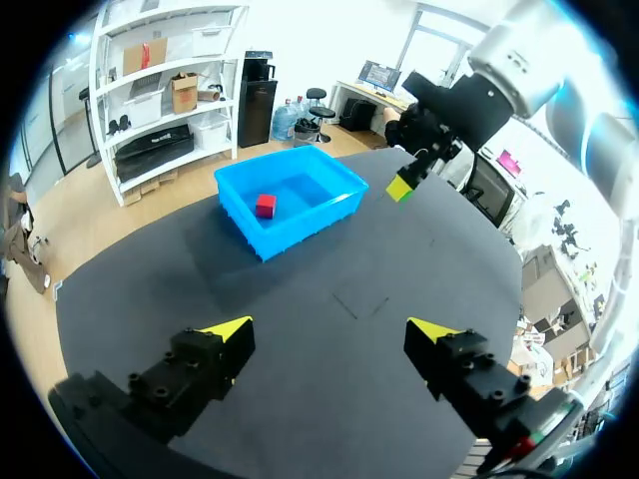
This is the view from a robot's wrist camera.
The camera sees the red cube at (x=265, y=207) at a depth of 0.33 metres.
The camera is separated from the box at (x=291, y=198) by 0.40 metres.
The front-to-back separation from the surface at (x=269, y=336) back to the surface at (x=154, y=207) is 0.86 metres.
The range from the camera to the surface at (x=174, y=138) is 1.17 metres.
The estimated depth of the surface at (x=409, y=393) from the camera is 0.22 metres.
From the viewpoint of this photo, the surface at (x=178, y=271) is 0.25 metres away.
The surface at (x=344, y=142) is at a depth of 2.34 metres.
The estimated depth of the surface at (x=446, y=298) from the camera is 0.34 metres.
